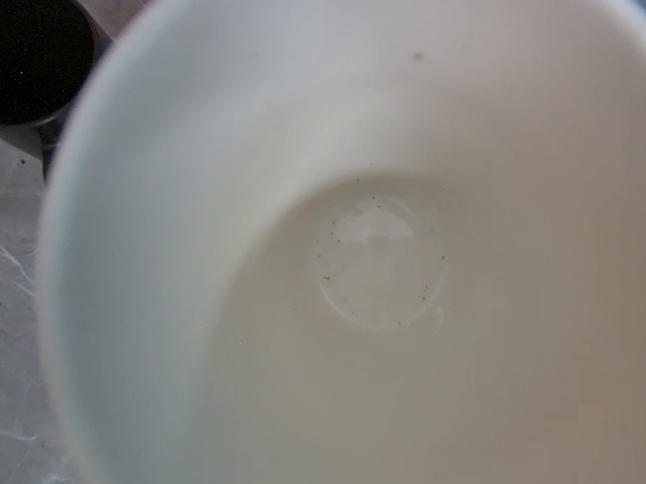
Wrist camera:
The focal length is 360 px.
* **lens-to-surface at <4, 1> distance:** 0.229m
* **the surface at <112, 0> distance to camera:** 0.351m
* **3D distance between the surface at <418, 479> and the surface at <112, 0>:** 0.418m
* **distance the surface at <4, 1> to the surface at <55, 127>:** 0.076m
* **depth of the surface at <55, 127>:** 0.215m
* **lens-to-surface at <40, 97> distance:** 0.270m
* **the surface at <386, 443> z-depth:** 0.088m
* **farther target (the surface at <19, 276>, the surface at <418, 479>):** the surface at <19, 276>
